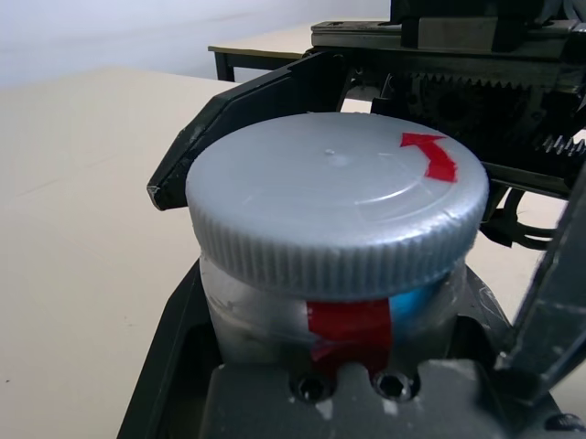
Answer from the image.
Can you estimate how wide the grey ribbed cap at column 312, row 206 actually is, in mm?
55 millimetres
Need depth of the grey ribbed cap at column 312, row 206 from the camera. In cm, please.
6.5 centimetres
